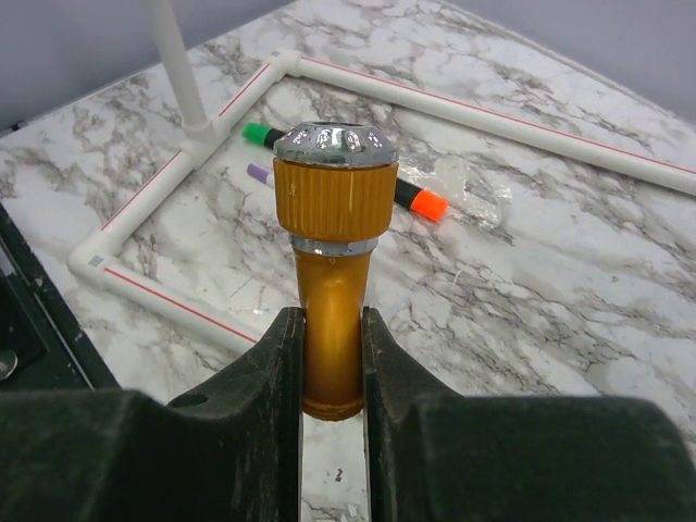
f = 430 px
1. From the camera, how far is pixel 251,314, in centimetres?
40.8 cm
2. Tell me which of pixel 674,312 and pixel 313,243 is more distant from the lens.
Pixel 674,312
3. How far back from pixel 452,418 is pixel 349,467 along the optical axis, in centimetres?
30.1 cm
